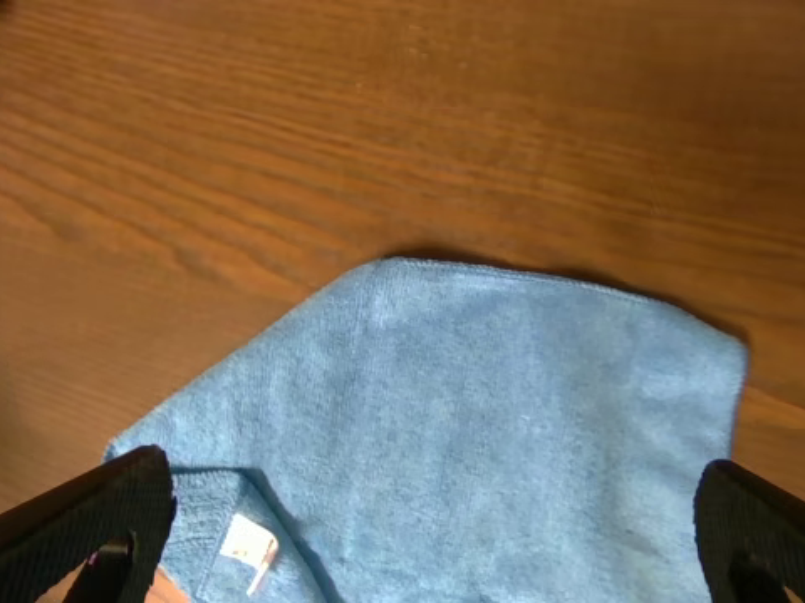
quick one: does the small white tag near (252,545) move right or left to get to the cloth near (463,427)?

right

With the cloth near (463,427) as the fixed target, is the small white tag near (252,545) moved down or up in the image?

up

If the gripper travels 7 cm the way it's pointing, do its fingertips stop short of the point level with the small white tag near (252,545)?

yes

